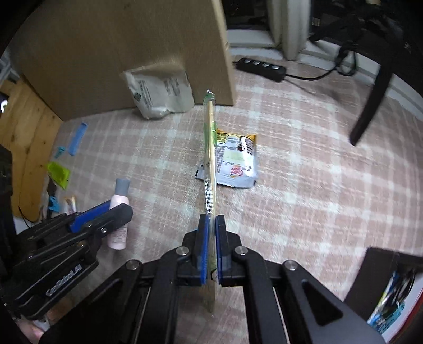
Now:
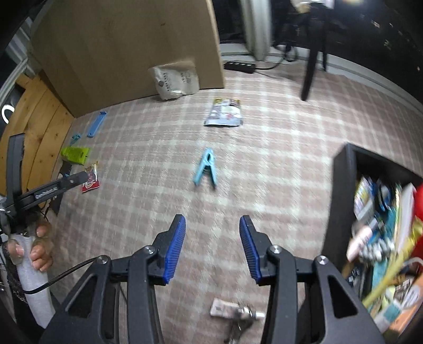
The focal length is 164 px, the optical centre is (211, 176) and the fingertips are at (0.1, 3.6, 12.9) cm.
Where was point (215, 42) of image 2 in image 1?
[220, 35]
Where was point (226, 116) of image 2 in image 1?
[231, 170]
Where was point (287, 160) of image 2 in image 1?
[309, 255]
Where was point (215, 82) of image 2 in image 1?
[220, 94]
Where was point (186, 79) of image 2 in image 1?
[173, 90]
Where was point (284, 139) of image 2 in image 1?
[315, 219]
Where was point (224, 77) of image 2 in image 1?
[234, 86]
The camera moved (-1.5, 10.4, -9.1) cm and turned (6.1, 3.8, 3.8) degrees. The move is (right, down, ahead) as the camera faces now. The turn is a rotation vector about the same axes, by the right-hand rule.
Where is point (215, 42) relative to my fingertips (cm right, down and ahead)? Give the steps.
Same point in image 1: (220, 35)
Lens distortion: too large to triangulate
Depth ≈ 20.0 cm
Right of the camera ≈ 0.6 cm
Down from the camera ≈ -22.0 cm
From the fingertips = (right, down, depth) − fingertips = (0.6, -22.0, 20.0) − (0.1, 3.6, 12.9) = (0.5, -25.6, 7.1) cm
Between the fingers? no
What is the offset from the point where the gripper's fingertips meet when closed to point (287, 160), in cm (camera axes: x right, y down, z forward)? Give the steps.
Same point in image 1: (309, 255)
Lens distortion: too large to triangulate
Depth ≈ 21.0 cm
Right of the camera ≈ 10.5 cm
Down from the camera ≈ -2.2 cm
From the fingertips = (right, down, depth) − fingertips = (10.5, -2.2, 21.0) − (0.1, 3.6, 12.9) = (10.4, -5.8, 8.1) cm
Between the fingers? no
